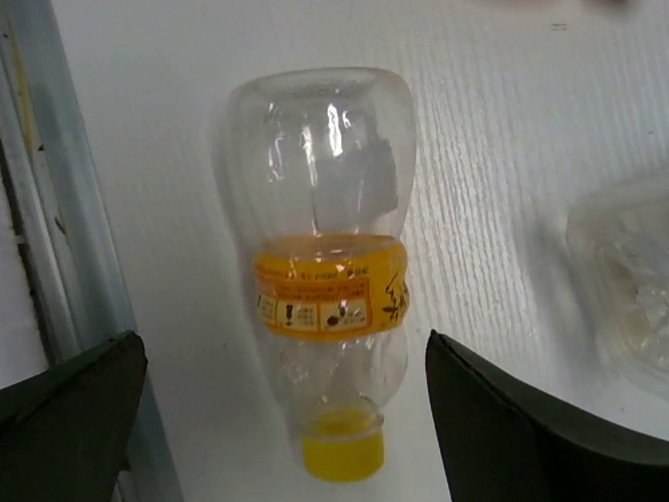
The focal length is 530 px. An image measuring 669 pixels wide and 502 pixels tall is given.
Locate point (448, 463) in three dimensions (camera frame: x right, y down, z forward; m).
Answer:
(0.028, 0.052, 0.125)

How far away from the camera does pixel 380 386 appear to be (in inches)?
8.79

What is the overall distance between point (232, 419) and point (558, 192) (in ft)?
0.55

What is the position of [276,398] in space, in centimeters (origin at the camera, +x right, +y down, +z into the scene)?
(-2.5, 6.4, 22.3)

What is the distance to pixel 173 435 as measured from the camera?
0.22 m

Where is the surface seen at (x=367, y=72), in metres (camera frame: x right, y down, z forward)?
(0.013, -0.073, 0.221)

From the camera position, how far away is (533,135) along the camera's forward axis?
0.22 m

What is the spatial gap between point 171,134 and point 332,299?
0.350ft

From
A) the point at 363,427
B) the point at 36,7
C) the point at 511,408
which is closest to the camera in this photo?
the point at 511,408

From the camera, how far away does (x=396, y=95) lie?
22.1 centimetres

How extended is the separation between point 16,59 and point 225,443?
18.6cm

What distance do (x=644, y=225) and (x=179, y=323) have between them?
0.655 feet

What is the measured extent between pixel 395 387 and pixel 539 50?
15.1 centimetres

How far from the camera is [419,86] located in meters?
0.22

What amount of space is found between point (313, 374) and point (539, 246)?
10.8 cm

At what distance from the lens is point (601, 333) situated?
0.23 m

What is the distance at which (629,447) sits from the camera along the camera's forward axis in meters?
0.07

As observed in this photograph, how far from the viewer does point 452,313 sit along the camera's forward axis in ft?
0.73

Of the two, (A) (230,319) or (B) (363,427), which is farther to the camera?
(A) (230,319)

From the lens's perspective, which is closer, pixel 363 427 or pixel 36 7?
pixel 363 427

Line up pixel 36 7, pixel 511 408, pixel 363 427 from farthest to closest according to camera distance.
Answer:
pixel 36 7 → pixel 363 427 → pixel 511 408

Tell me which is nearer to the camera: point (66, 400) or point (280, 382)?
point (66, 400)

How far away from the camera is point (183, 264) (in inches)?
8.69
